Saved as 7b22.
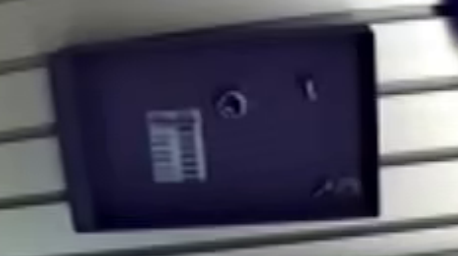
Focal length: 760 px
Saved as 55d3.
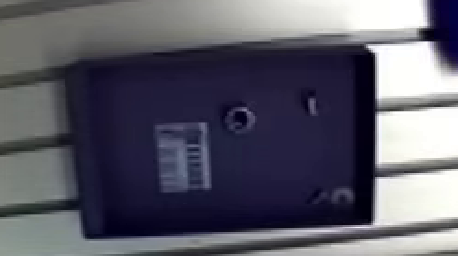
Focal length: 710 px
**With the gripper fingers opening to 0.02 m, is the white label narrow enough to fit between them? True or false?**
false

